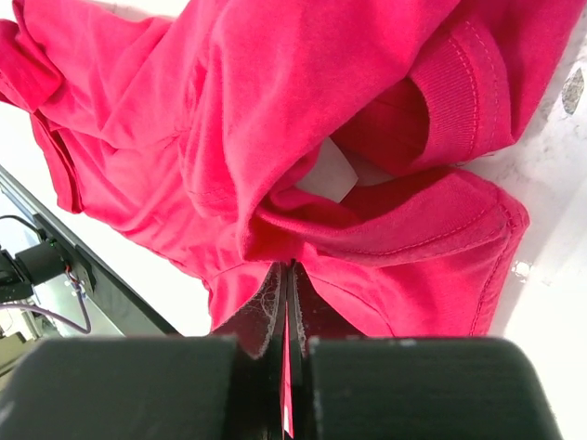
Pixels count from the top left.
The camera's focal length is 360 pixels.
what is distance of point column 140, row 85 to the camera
23.6 cm

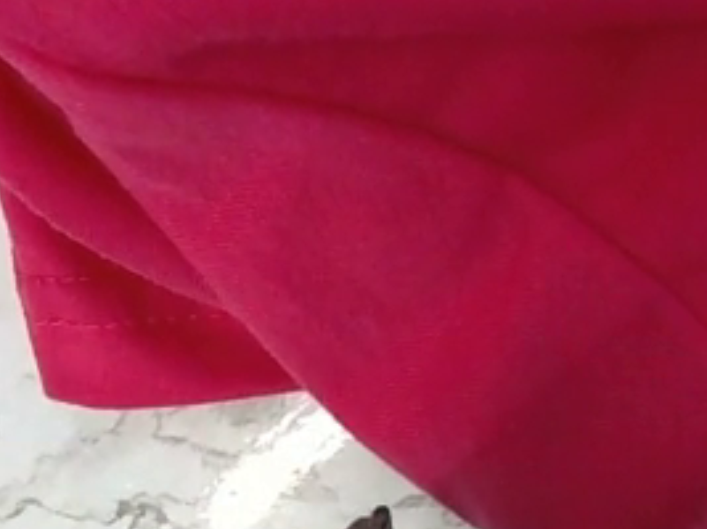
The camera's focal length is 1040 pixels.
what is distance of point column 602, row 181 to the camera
11.0 cm

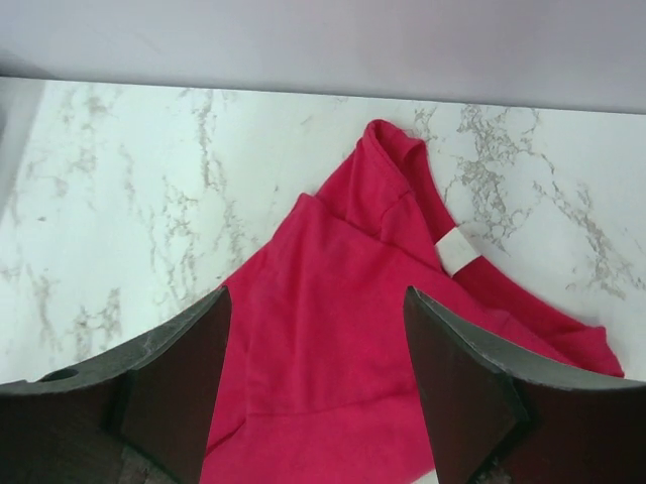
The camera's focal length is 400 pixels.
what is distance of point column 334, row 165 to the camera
33.6 cm

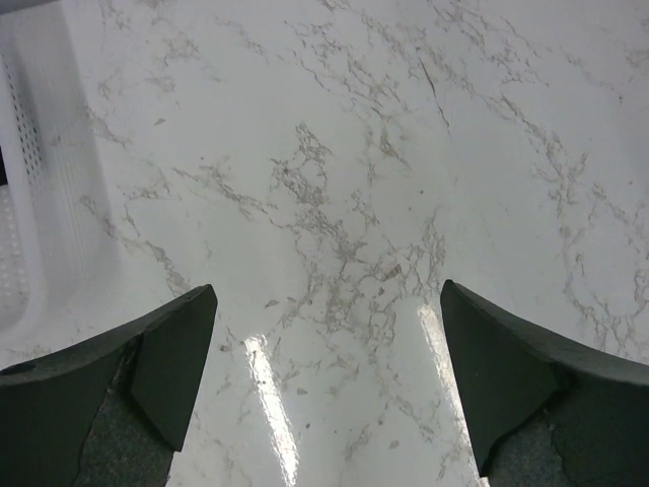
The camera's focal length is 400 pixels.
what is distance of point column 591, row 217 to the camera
42.7 cm

